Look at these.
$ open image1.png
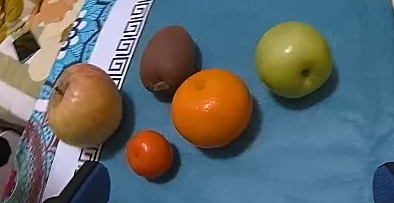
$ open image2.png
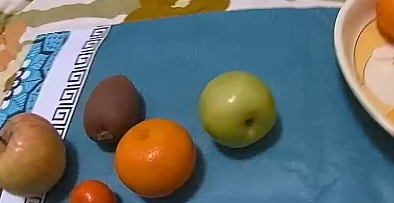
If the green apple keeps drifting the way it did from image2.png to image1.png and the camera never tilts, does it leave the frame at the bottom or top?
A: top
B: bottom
A

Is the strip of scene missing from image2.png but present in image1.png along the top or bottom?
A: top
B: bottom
B

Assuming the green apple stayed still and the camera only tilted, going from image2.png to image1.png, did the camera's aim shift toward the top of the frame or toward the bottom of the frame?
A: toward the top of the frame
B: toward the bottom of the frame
B

